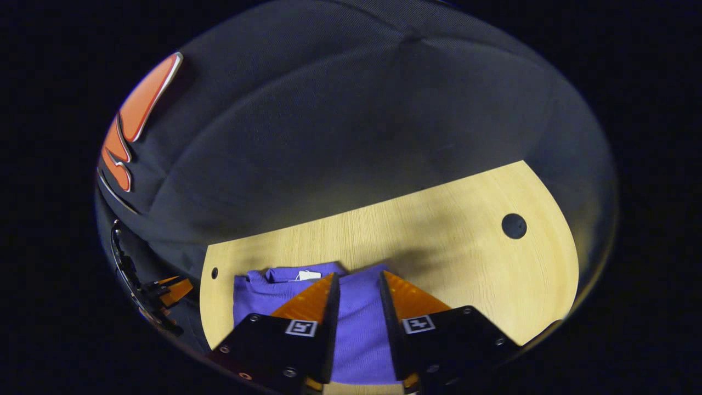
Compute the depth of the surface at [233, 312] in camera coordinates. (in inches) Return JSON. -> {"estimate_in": 10.6}
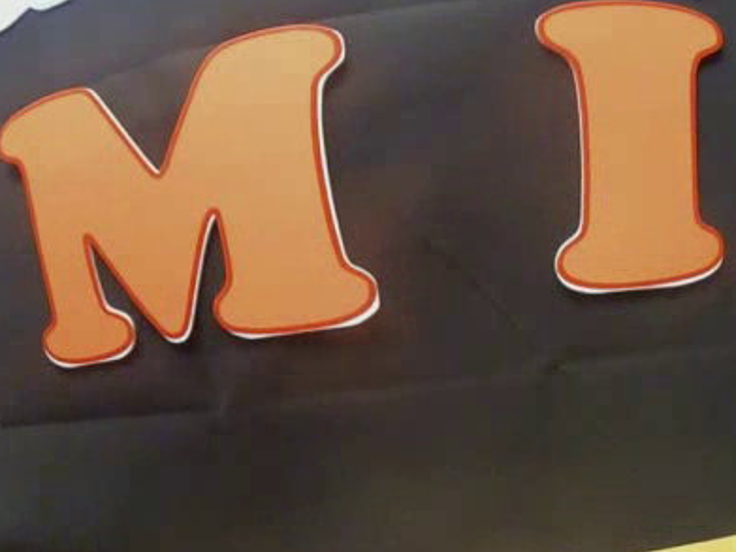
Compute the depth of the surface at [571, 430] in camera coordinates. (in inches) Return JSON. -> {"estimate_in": 21.6}
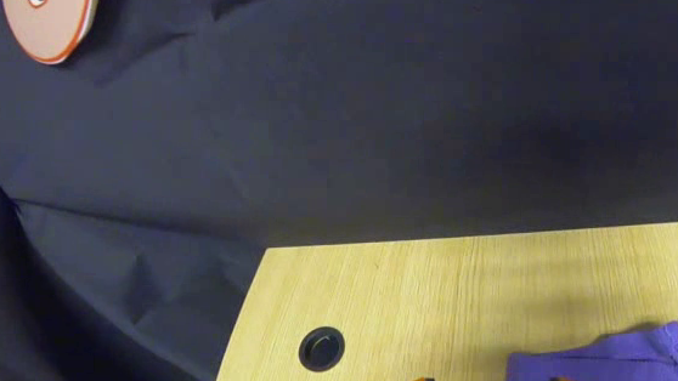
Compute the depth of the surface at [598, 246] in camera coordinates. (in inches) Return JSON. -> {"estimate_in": 14.3}
